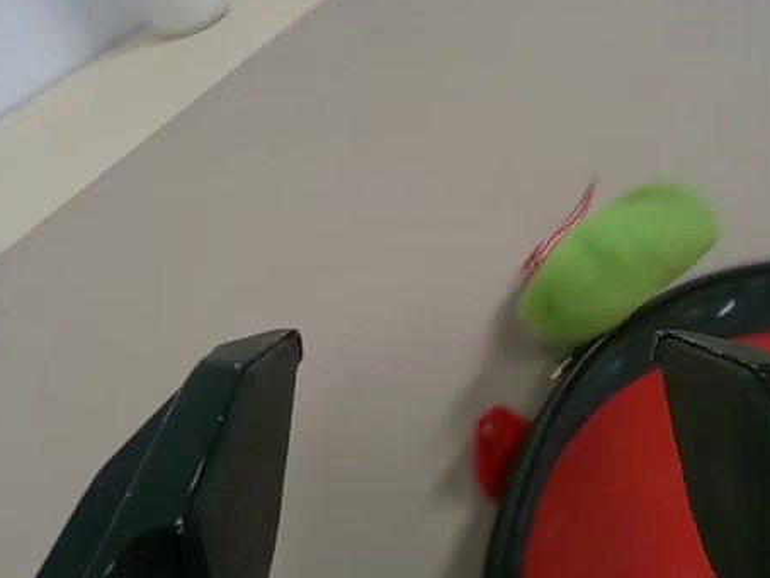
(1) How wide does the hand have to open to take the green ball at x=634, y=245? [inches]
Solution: approx. 1.1 inches
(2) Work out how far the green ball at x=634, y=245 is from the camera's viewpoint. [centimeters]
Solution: approx. 18.1 centimeters
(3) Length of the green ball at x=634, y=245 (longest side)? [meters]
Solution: approx. 0.064 meters
